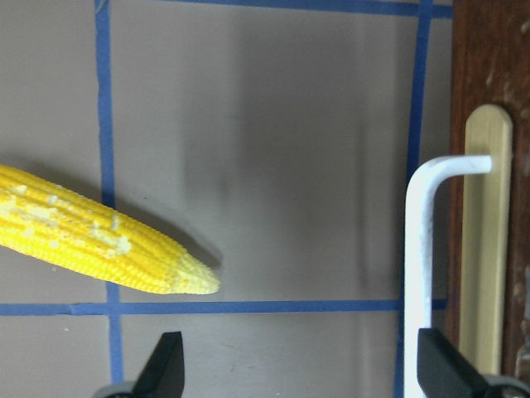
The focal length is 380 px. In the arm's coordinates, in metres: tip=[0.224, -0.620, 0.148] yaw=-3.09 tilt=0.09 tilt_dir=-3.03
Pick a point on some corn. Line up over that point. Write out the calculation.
Corn: at (52, 224)
Going straight down, the gripper lands at: (266, 251)
Offset right in the picture ≈ -0.143 m
Offset up in the picture ≈ 0.035 m
Picture right, in the arm's axes = (cos(yaw), sin(yaw)) = (cos(-3.09), sin(-3.09)) = (-0.999, -0.052)
Picture up, in the arm's axes = (-sin(yaw), cos(yaw)) = (0.052, -0.999)
Move = offset right × picture right + offset up × picture up = -0.143 × (-0.999, -0.052) + 0.035 × (0.052, -0.999) = (0.145, -0.028) m
Target = tip + move = (0.224, -0.620) + (0.145, -0.028) = (0.369, -0.648) m
Length of the move = √(0.145² + (-0.028)²) = 0.148 m
Lined up already (within 0.02 m)? 0.148 ≥ 0.02, so no
